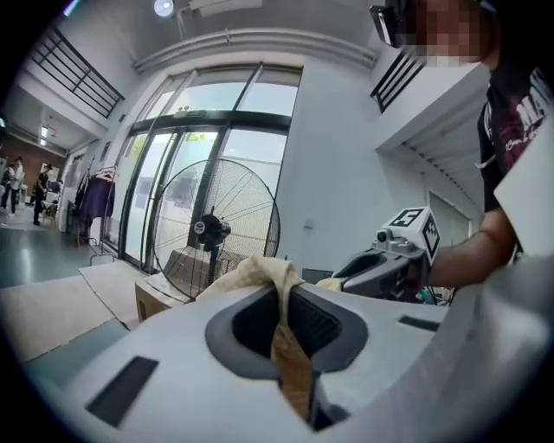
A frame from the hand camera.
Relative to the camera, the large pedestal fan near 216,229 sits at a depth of 64cm.
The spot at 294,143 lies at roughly 133cm from the camera.
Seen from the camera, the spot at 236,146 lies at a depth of 166cm.
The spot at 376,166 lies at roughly 137cm from the camera.
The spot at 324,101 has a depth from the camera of 140cm.
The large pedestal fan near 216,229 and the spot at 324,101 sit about 210cm from each other.
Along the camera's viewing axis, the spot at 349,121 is 140cm out.
